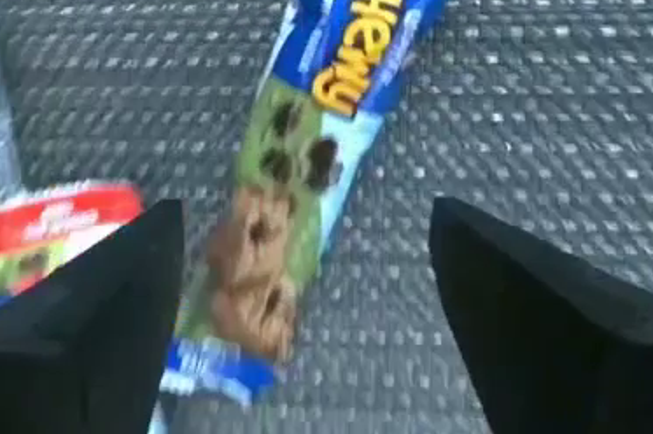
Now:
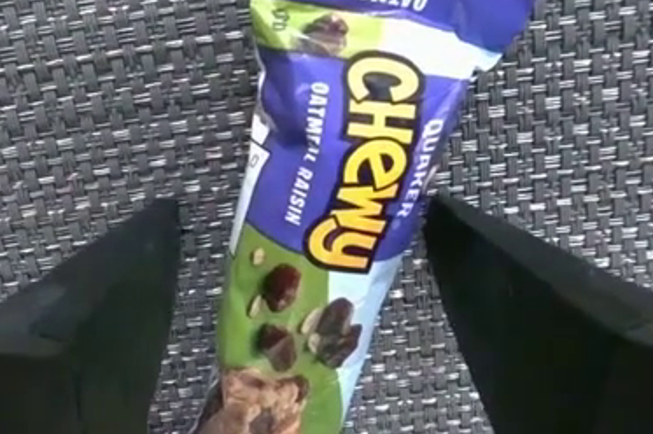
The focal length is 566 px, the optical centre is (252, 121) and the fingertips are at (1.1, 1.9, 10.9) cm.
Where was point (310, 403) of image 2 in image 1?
[297, 220]
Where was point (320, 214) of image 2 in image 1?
[323, 65]
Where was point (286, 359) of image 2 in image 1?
[281, 173]
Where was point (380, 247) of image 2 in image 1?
[365, 101]
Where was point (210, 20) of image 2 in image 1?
out of view
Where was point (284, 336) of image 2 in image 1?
[283, 155]
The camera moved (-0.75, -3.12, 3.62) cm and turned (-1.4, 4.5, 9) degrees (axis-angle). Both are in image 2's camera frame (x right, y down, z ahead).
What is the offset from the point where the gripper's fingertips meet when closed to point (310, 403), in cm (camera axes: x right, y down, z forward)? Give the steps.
Same point in image 1: (297, 220)
Lens distortion: small
Without the rotation = (297, 220) rotated by (1.4, -4.5, -9) degrees = (266, 201)
Disparity in y = 201 - 403 = -202 px
Pixels from centre = 201 - 121 = 80 px
Depth = (focal length × move down - pixels from centre × move ahead) / disparity = (566 × (-3.12) - 80 × 3.62) / (-202) = (-1765.92 - 289.6) / (-202) = -2055.52 / (-202) = 10.2 cm
Right of the camera = (x - centre x) × depth / focal length = (310 - 252) × 10.2 / 566 = 1.0 cm
Down from the camera = (y - centre y) × depth / focal length = (403 - 121) × 10.2 / 566 = 5.1 cm
Offset = (right, down, depth) - fingertips = (1.0, 5.1, 10.2) - (1.1, 1.9, 10.9) = (-0.1, 3.2, -0.7) cm
Between the fingers? no
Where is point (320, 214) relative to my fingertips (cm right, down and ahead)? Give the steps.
Same point in image 1: (323, 65)
Lens distortion: small
Without the rotation = (323, 65) rotated by (1.4, -4.5, -9) degrees = (268, 45)
Disparity in y = 45 - 214 = -169 px
Pixels from centre = 45 - 121 = -76 px
Depth = (focal length × move down - pixels from centre × move ahead) / disparity = (566 × (-3.12) - (-76) × 3.62) / (-169) = (-1765.92 - (-275.12)) / (-169) = -1490.8 / (-169) = 8.8 cm
Right of the camera = (x - centre x) × depth / focal length = (320 - 252) × 8.8 / 566 = 1.1 cm
Down from the camera = (y - centre y) × depth / focal length = (214 - 121) × 8.8 / 566 = 1.4 cm
Offset = (right, down, depth) - fingertips = (1.1, 1.4, 8.8) - (1.1, 1.9, 10.9) = (0.0, -0.5, -2.1) cm
Between the fingers? maybe
